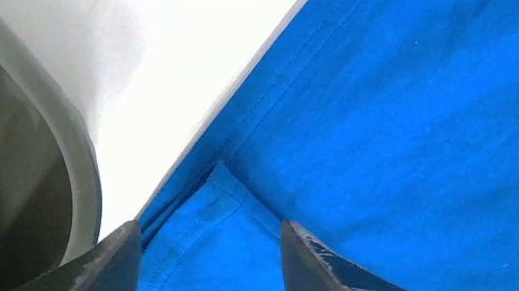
the blue cloth seen at (385, 127) side relative to gripper (left/right): right
the blue cloth seen at (385, 127) forward separation from the gripper tips along the approach axis (m): 0.057
